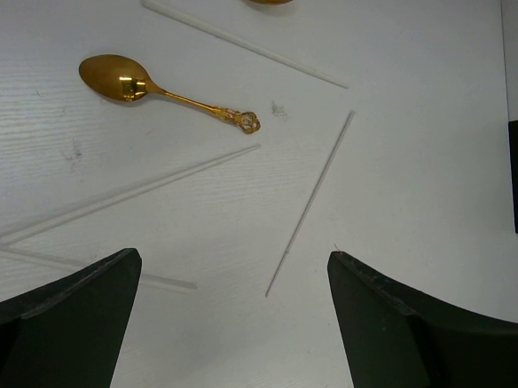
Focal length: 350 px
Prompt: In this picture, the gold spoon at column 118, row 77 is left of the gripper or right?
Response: Hmm, left.

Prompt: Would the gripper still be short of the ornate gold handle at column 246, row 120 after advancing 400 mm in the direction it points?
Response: No.

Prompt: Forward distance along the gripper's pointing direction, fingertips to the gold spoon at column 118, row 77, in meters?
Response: About 0.178 m.

